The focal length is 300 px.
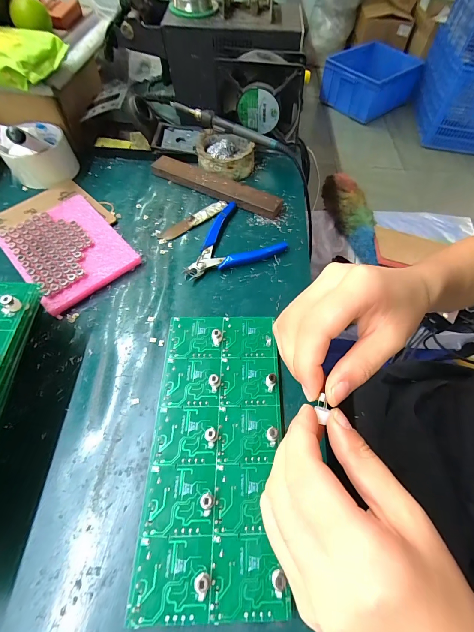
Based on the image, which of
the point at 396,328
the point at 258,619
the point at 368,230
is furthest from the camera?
the point at 368,230

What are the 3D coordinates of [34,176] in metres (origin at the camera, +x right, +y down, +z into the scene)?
(-0.275, -0.193, 0.428)

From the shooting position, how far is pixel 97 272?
0.342 meters

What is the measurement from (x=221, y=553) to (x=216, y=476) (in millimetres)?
48

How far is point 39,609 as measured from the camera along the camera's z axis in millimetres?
219

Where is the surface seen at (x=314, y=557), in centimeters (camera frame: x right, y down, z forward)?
(3.2, 9.7, 12.1)

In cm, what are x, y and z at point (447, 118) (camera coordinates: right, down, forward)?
(137.4, -128.5, 179.0)

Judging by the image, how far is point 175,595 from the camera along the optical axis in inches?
8.19

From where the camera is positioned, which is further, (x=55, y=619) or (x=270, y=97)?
(x=270, y=97)

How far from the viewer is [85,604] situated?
0.710 ft

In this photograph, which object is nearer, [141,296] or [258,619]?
[258,619]

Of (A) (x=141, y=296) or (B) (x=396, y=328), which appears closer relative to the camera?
(B) (x=396, y=328)

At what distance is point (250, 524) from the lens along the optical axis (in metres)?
0.224

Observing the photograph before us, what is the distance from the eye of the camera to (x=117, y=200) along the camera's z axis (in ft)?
1.389

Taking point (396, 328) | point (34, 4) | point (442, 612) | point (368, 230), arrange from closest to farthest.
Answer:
point (442, 612) → point (396, 328) → point (34, 4) → point (368, 230)

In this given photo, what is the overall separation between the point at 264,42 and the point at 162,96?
187 millimetres

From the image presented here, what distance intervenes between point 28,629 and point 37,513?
6.5cm

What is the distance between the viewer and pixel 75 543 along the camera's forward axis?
23.3cm

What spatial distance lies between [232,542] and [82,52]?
0.652m

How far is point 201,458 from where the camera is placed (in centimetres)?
24.8

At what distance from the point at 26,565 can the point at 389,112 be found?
9.329ft

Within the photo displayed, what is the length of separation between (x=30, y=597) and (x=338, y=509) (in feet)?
0.772

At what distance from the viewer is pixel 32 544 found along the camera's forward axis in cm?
23.6
